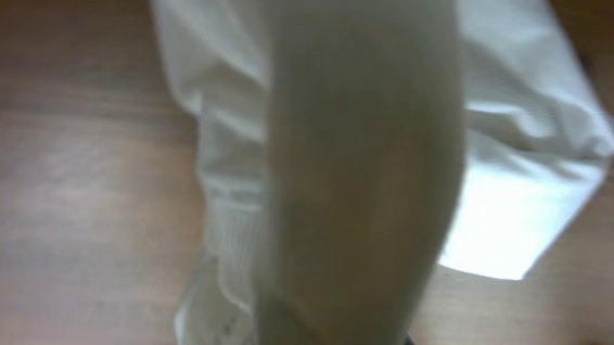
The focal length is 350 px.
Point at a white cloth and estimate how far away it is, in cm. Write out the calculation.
Location: (546, 139)
Edge pixels: (199, 166), (608, 164)
Apparent size = √((608 - 199)² + (166 - 164)²) = 409 px
Real size ≈ 27.9 cm
Depth = focal length · real size / apparent size = 350 · 27.9 / 409 = 23.9 cm
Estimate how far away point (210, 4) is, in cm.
17.8
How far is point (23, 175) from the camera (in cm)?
23.0
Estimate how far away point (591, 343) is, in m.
0.392
